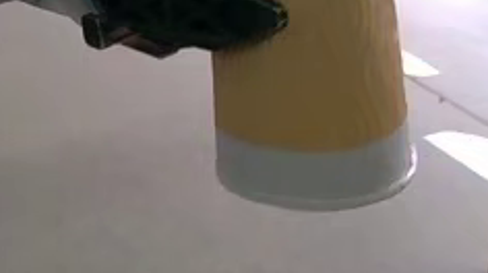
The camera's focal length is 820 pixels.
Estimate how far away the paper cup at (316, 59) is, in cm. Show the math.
Real size ≈ 6.7 cm
Edges: (214, 64), (400, 55)
Size in the image = √((400 − 214)² + (64 − 55)²) = 186 px
Depth = focal length × real size ÷ size in the image = 820 × 6.7 ÷ 186 = 29.5 cm
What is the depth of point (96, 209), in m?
0.39
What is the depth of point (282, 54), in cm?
28.8
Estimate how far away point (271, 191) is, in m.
0.32
